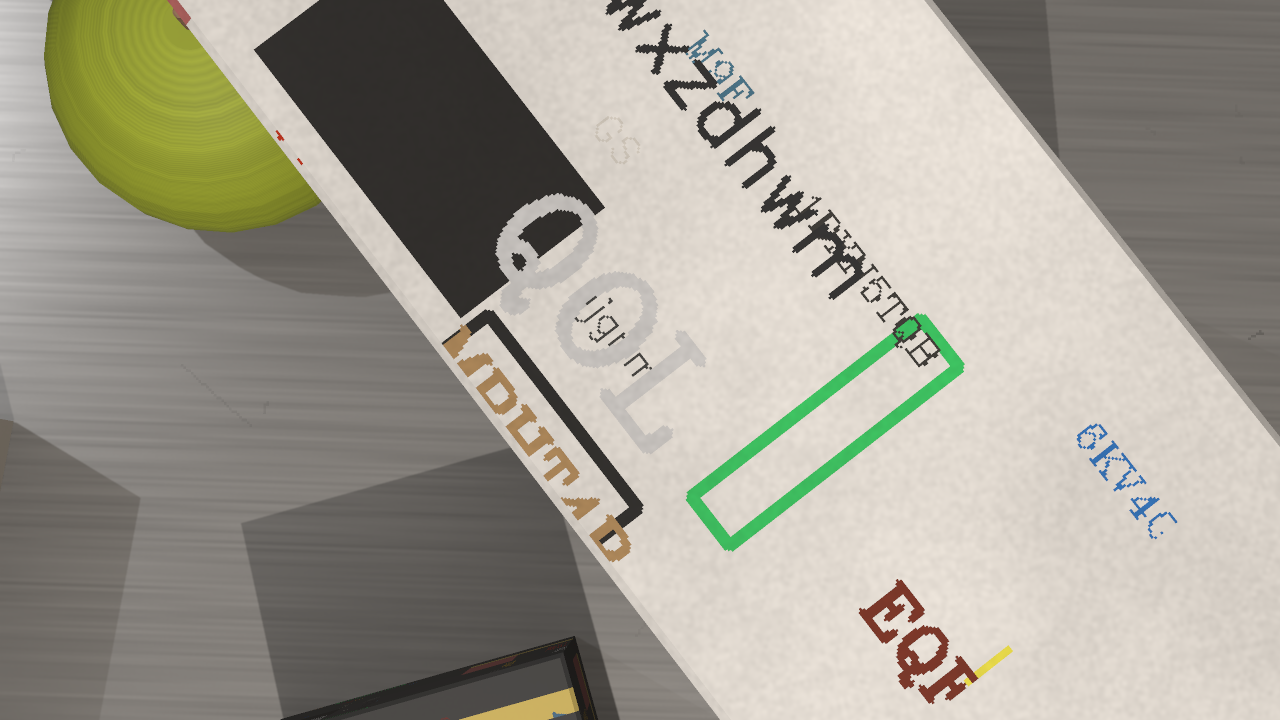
distance from camera to the point at <883, 108>?
Answer: 21.0 centimeters.
Distance from camera to the point at <751, 690>: does it exceed 30 centimeters?
Answer: No.
How far away from the viewer does the point at <293, 170> sit?
Answer: 45.0 centimeters.
30 centimeters: is the point at <191, 186> farther than that from the camera?
Answer: Yes.
Distance from camera: which is greater, the point at <107, 97> or the point at <246, 35>?
Answer: The point at <107, 97>.
Can you tell how far the point at <926, 624> is from the camera?
Answer: 20.7 centimeters.
